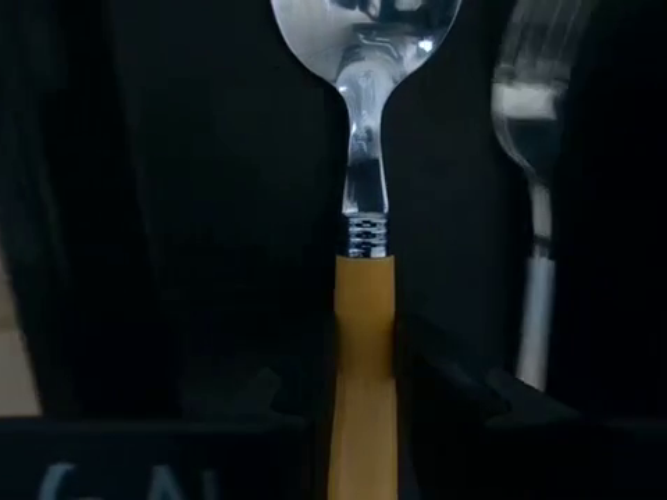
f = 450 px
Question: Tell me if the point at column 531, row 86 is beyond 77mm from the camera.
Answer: yes

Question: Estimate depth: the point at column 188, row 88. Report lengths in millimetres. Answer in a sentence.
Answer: The camera sees the point at column 188, row 88 at a depth of 97mm.

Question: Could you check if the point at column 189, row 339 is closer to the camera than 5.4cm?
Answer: no

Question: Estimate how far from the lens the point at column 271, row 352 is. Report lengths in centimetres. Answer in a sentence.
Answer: Measured from the camera, the point at column 271, row 352 is 11.5cm away.

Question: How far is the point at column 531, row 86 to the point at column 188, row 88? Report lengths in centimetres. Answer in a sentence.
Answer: The actual distance between the point at column 531, row 86 and the point at column 188, row 88 is close to 8.7cm.

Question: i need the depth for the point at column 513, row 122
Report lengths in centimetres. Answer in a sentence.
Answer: From the viewpoint of this photo, the point at column 513, row 122 is 12.0cm away.

